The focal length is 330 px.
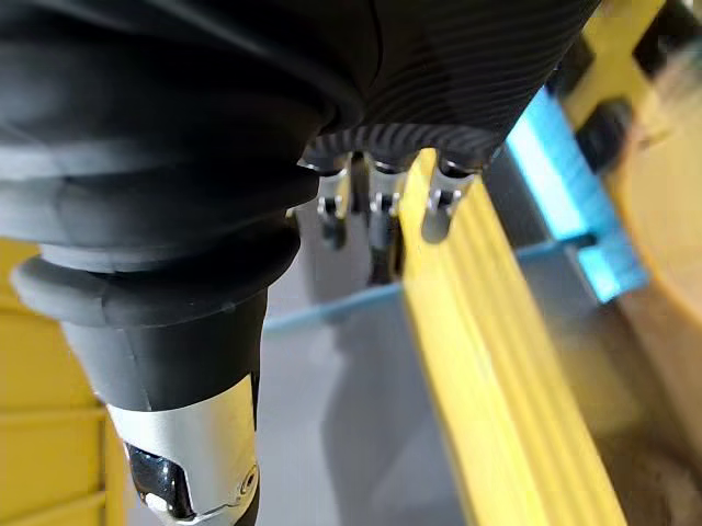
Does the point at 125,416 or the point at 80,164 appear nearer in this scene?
the point at 80,164

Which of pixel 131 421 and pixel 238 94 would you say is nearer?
pixel 238 94

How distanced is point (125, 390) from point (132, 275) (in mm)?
29

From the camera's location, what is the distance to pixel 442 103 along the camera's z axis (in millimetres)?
81

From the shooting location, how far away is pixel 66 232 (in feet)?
0.15

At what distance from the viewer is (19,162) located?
0.04 metres

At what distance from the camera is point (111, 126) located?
0.04 metres

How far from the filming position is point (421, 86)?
73 millimetres

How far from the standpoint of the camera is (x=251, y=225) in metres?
0.06

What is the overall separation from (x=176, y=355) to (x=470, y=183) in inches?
5.10

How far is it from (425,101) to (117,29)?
64 mm

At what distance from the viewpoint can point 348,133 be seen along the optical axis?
9.0 cm

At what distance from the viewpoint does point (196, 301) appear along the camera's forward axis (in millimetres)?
57

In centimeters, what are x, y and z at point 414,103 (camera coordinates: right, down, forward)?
(1.7, -4.2, 7.9)

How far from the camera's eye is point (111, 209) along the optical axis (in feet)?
0.14

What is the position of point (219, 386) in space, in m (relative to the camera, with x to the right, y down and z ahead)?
(-0.028, 0.024, 0.075)

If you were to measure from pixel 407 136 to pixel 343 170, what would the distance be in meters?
0.05

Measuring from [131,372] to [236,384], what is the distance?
2.2 centimetres

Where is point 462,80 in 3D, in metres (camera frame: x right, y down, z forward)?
(0.026, -0.044, 0.073)

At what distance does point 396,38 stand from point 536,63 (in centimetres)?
3.6

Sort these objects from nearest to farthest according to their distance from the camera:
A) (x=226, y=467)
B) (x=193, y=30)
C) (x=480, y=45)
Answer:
1. (x=193, y=30)
2. (x=480, y=45)
3. (x=226, y=467)

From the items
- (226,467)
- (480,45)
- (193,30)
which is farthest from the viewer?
(226,467)

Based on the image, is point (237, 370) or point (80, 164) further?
point (237, 370)
